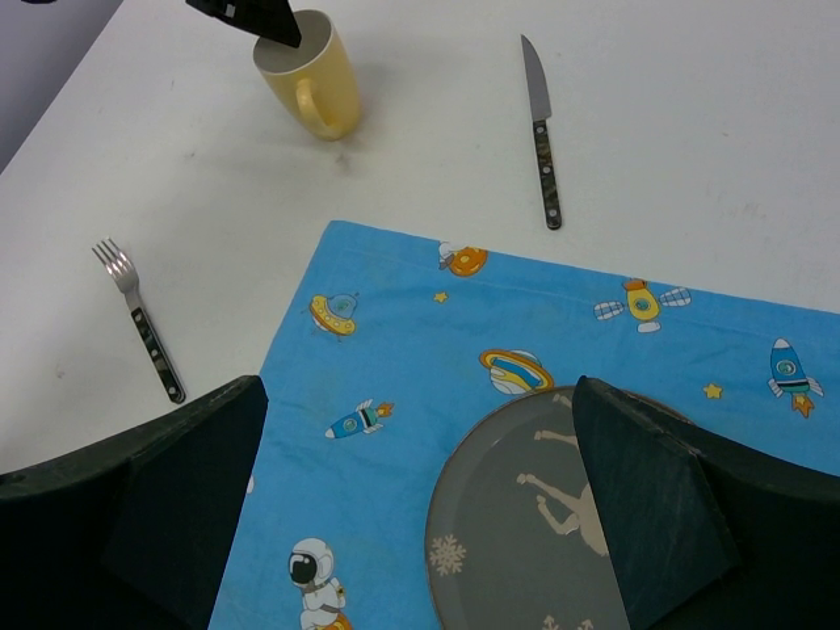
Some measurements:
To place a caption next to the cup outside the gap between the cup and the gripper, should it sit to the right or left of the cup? left
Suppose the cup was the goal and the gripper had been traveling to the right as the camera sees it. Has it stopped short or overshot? overshot
